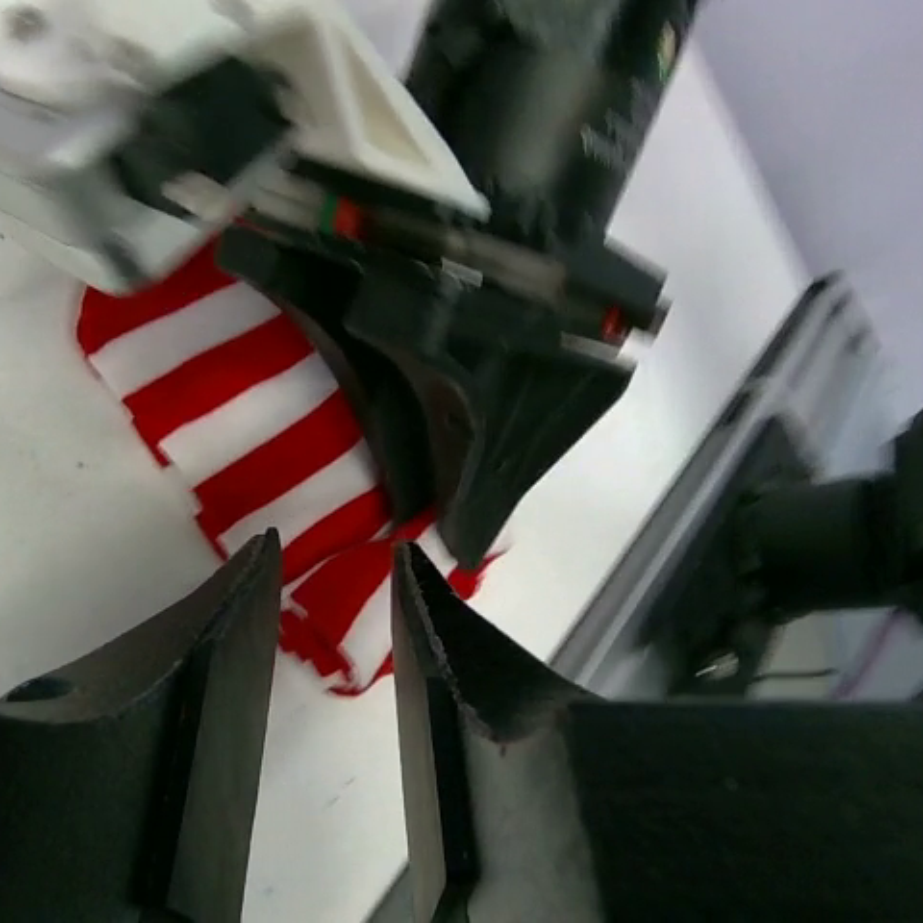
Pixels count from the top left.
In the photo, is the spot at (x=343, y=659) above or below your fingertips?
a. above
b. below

b

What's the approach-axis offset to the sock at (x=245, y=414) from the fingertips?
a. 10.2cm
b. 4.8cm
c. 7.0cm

c

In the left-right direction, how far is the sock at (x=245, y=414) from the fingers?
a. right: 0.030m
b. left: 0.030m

b

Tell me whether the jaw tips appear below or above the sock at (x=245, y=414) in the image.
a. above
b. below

b

